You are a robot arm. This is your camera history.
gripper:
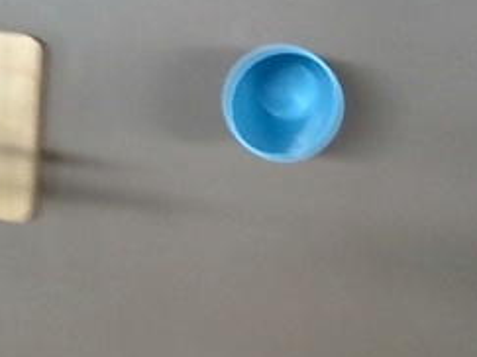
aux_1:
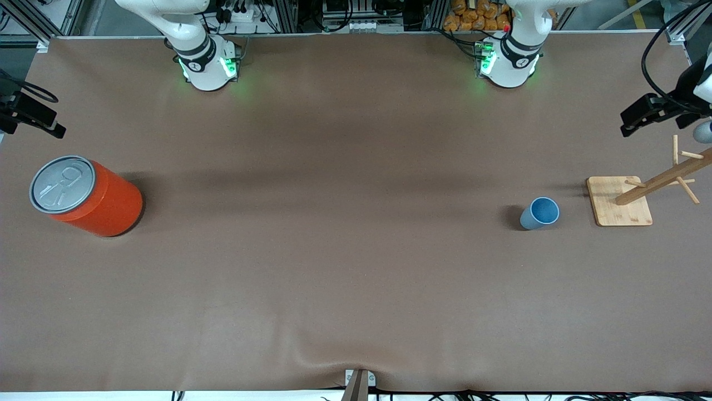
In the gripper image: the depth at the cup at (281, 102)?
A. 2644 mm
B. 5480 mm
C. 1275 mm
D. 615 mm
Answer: D. 615 mm
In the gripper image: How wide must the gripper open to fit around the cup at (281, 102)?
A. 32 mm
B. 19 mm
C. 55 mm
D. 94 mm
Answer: D. 94 mm
